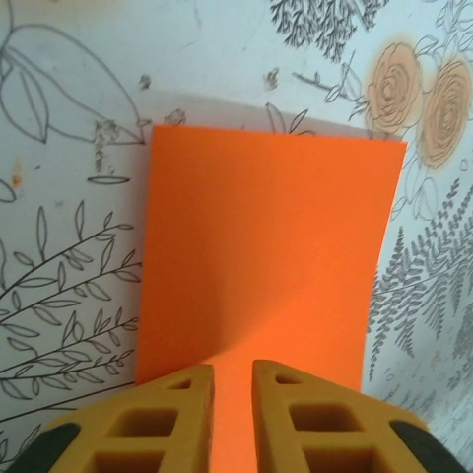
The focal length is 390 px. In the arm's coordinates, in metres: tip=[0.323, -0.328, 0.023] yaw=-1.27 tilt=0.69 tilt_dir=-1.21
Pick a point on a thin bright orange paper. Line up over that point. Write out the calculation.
Thin bright orange paper: at (265, 224)
Going straight down, the gripper lands at: (211, 362)
Offset right in the picture ≈ 0.018 m
Offset up in the picture ≈ 0.034 m
Picture right, in the arm's axes = (cos(yaw), sin(yaw)) = (cos(-1.27), sin(-1.27)) = (0.296, -0.955)
Picture up, in the arm's axes = (-sin(yaw), cos(yaw)) = (0.955, 0.296)
Move = offset right × picture right + offset up × picture up = 0.018 × (0.296, -0.955) + 0.034 × (0.955, 0.296) = (0.038, -0.007) m
Goal = tip + move = (0.323, -0.328) + (0.038, -0.007) = (0.361, -0.335) m
Length of the move = √(0.038² + (-0.007)²) = 0.039 m
Lined up before moving (within 0.02 m)? 0.039 ≥ 0.02, so no
